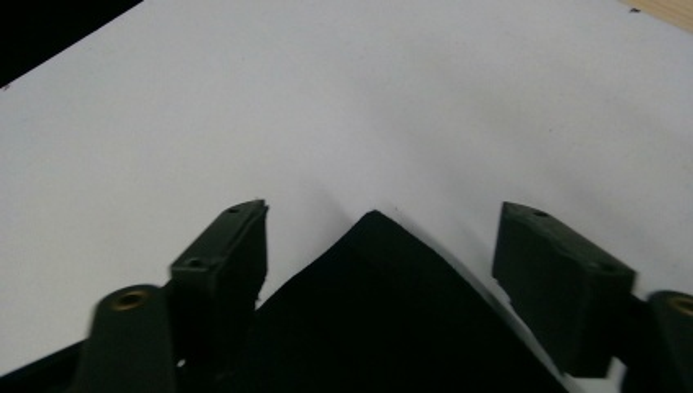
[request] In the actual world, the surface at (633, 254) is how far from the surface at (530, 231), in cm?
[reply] 5.4 cm
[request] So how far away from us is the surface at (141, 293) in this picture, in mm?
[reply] 64 mm
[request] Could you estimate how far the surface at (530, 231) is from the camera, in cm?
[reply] 7.7 cm
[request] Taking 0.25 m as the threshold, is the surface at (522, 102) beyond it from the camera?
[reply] no
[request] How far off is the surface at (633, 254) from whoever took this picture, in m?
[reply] 0.104 m
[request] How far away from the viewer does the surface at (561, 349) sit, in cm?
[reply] 6.8 cm
